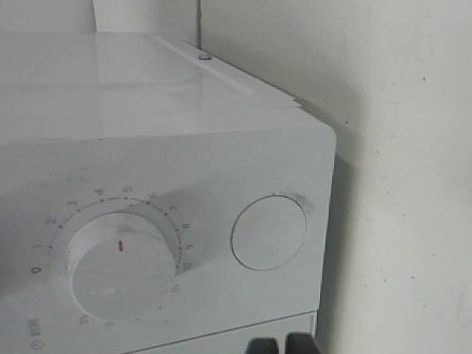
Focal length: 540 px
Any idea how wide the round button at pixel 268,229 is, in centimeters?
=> My estimate is 3.6 centimeters.
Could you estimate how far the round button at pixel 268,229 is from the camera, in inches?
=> That's 9.0 inches.
